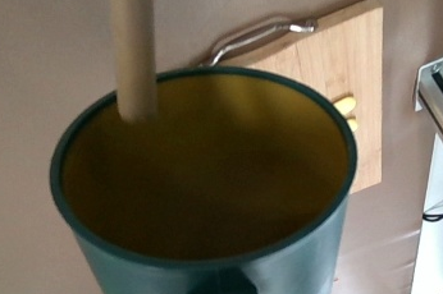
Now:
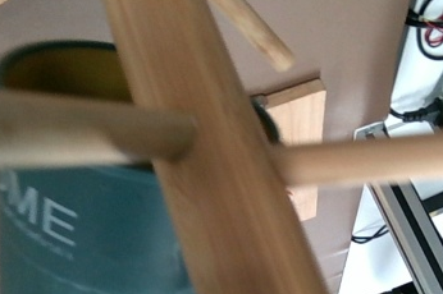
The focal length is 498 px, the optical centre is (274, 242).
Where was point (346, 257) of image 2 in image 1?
[418, 241]
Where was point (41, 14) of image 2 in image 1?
out of view
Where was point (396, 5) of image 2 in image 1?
out of view
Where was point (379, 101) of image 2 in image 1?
out of view
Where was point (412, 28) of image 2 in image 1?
out of view
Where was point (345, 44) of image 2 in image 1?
out of view
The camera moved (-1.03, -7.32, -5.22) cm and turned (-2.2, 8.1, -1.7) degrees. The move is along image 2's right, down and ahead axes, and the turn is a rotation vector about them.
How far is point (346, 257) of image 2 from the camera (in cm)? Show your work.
Match in image 1: (418, 241)
Lens distortion: small
Without the rotation = (418, 241) rotated by (2.2, -8.1, 1.7) degrees = (345, 225)
Parallax in y = 225 - 257 = -32 px
Pixels from centre = 225 - 242 = -17 px
Depth = (focal length · move down - pixels from centre · move ahead) / parallax = (498 · (-7.32) - (-17) · (-5.22)) / (-32) = (-3645.36 - 88.74) / (-32) = -3734.1 / (-32) = 116.7 cm
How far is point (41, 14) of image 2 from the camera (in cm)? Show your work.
Match in image 1: out of view, so can't triangulate
Estimated depth ≈ 32.7 cm
